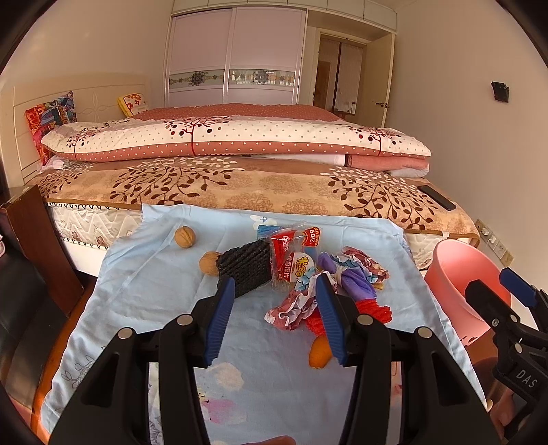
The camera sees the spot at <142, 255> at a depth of 27 cm.
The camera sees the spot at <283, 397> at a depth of 15 cm.
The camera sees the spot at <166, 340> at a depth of 6 cm.
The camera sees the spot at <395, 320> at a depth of 23 cm.
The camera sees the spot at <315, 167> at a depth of 62 cm.
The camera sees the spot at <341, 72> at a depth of 269 cm.
